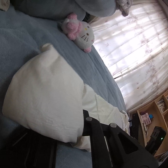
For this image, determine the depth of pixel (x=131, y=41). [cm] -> 120.0
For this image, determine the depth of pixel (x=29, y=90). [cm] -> 6.2
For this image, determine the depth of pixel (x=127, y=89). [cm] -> 168.1
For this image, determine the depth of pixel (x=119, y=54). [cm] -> 138.0
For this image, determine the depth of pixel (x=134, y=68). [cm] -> 144.4
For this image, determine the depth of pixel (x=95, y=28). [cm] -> 120.3
